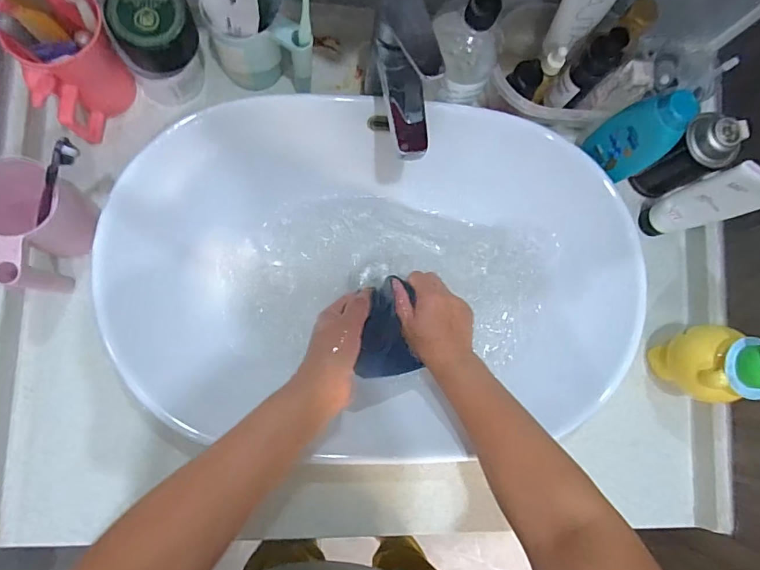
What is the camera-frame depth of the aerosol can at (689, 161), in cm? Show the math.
Edge pixels: (649, 199), (738, 118)
True size across the line of sight ≈ 13.8 cm
Size in pixels = √((738 - 649)² + (199 - 118)²) = 120 px
Focal length ≈ 460 px
Distance = focal length × true size / size in pixels = 460 × 13.8 / 120 = 52.9 cm
